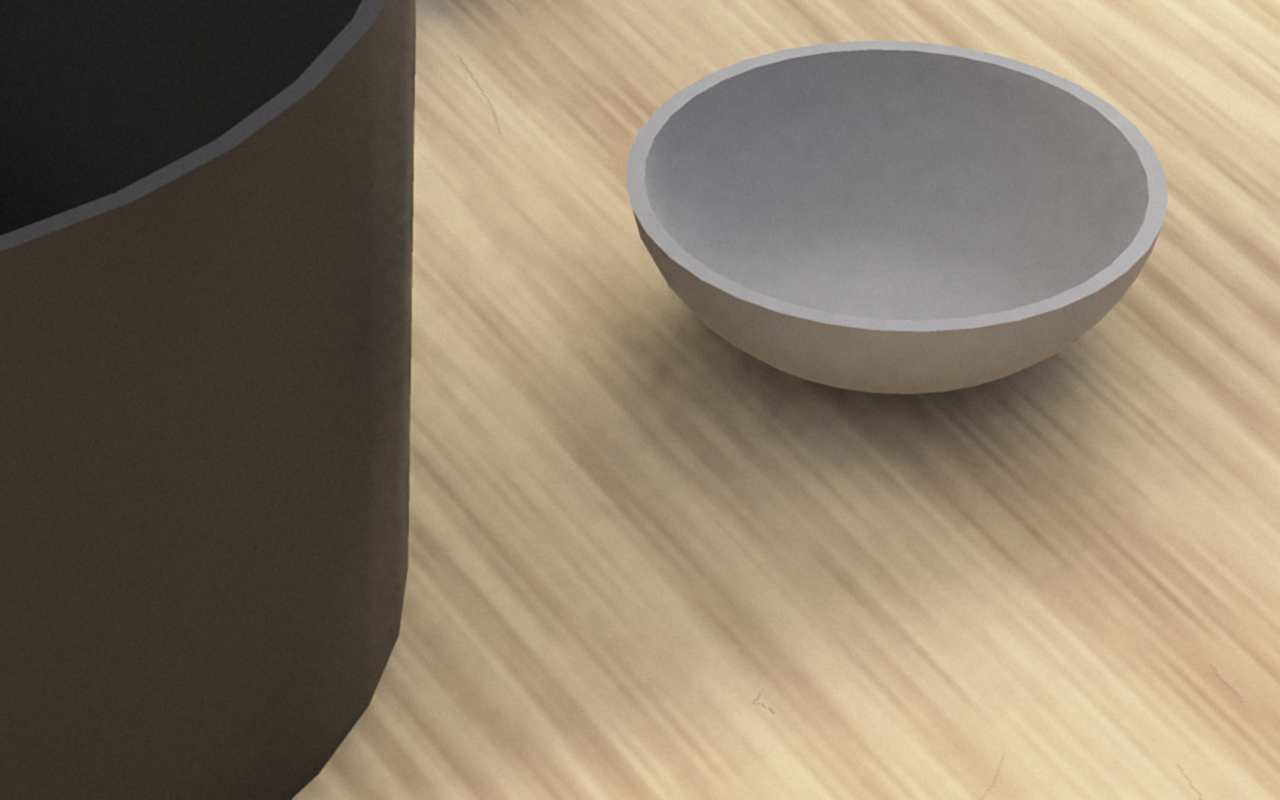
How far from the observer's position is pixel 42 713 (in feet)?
1.940

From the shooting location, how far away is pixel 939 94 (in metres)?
0.762

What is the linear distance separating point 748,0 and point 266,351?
0.254m

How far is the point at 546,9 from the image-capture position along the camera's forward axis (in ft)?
2.700

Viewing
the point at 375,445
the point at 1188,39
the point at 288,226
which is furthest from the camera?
the point at 1188,39

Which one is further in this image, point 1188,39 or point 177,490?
point 1188,39

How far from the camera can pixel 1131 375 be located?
0.731m

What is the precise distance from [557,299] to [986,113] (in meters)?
0.079

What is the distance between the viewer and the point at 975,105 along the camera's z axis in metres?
0.760

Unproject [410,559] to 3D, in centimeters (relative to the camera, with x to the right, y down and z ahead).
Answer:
(-3.5, 2.4, 68.8)

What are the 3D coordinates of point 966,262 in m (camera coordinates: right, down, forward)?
(0.054, -0.023, 0.750)

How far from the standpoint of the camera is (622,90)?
2.626 feet

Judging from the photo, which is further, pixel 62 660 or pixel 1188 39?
pixel 1188 39

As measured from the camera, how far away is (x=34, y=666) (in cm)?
58.6

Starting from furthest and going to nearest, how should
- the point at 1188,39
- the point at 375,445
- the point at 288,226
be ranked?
the point at 1188,39 > the point at 375,445 > the point at 288,226

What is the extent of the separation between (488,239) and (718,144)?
0.042 meters

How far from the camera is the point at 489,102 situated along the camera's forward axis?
0.796m

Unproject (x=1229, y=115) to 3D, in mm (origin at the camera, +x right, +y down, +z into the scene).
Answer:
(103, -50, 796)

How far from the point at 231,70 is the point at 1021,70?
0.445 ft

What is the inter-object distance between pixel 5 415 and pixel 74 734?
5.6cm

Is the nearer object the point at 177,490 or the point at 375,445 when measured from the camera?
the point at 177,490

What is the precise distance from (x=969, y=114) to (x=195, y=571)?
0.210m

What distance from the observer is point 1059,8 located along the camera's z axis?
0.826m
